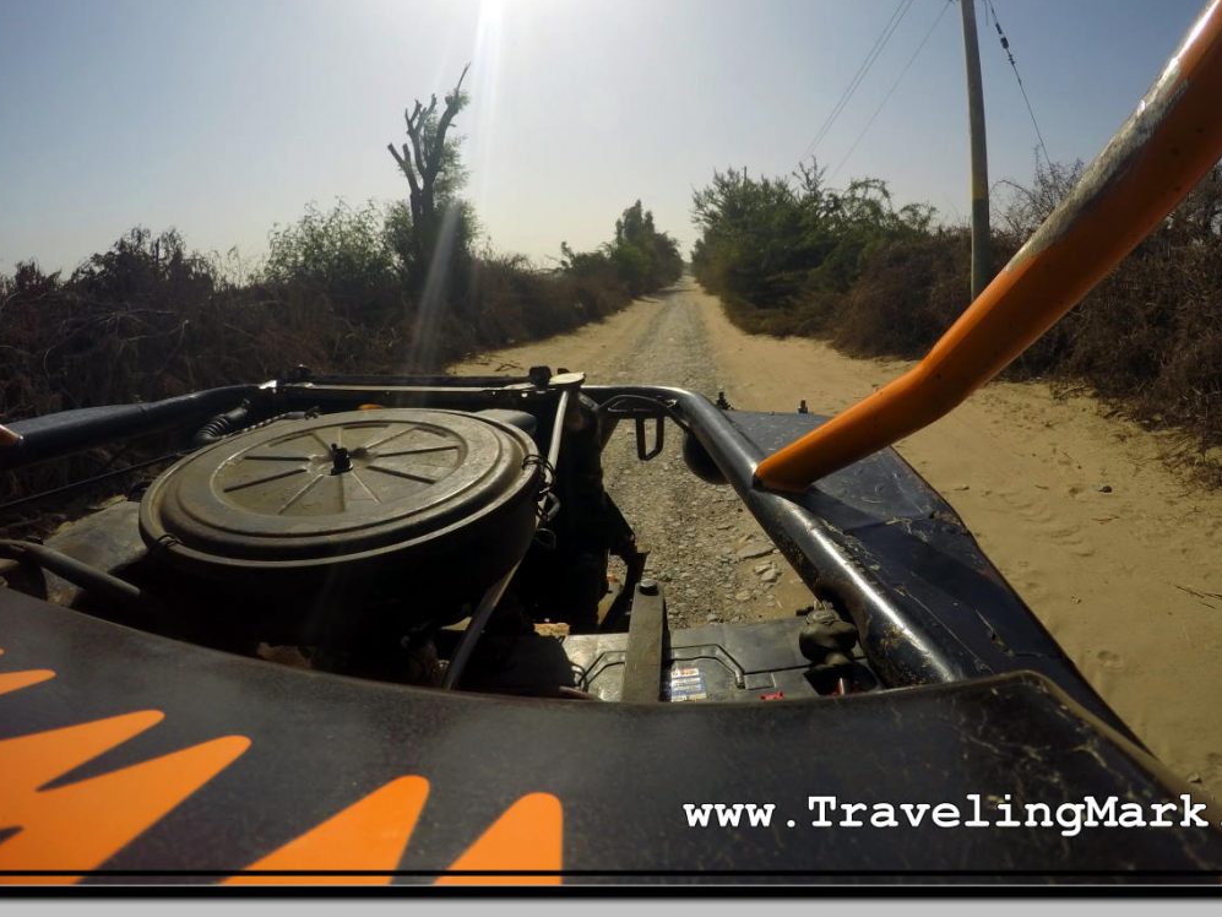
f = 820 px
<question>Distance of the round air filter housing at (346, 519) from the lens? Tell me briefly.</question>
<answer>Its depth is about 83.2 centimeters.</answer>
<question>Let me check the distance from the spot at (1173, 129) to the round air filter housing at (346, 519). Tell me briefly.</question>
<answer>82.1 centimeters or so.</answer>
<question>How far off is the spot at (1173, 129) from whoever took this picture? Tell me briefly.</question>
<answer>It's about 63.2 centimeters away.</answer>
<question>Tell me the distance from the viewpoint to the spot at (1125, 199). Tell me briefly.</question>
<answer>About 65.9 centimeters.</answer>
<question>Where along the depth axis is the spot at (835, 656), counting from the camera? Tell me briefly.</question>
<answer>82.9 centimeters, roughly.</answer>
